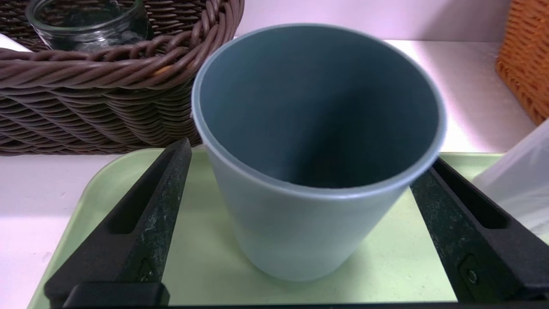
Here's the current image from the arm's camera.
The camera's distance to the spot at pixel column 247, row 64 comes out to 0.100 metres.
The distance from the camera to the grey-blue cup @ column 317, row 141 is 0.143 metres.
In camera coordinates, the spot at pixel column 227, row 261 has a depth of 0.156 metres.
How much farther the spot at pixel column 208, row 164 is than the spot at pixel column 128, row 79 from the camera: 0.088 metres.
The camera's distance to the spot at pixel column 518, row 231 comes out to 0.073 metres.
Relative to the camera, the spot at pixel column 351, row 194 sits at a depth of 0.060 metres.
